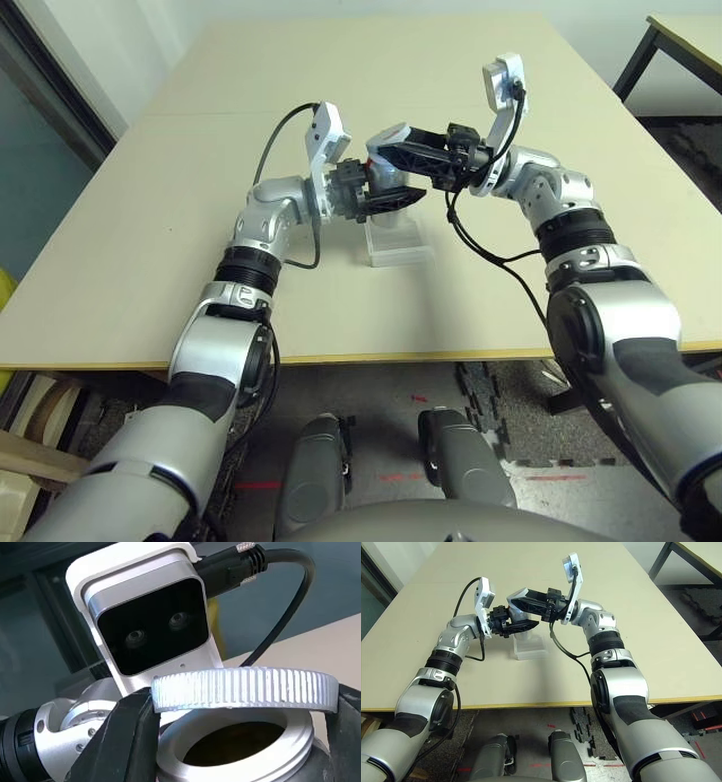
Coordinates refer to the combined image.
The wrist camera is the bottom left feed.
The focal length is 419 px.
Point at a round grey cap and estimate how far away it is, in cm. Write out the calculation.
Location: (245, 689)
Endpoints: (151, 690), (338, 690)
Span in pixels = 338 − 151 = 187 px
Physical span ≈ 5.4 cm
Distance from the camera = focal length × physical span ÷ span in pixels = 419 × 5.4 ÷ 187 = 12.1 cm
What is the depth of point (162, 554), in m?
0.170
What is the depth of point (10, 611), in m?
1.039
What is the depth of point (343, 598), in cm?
116.0
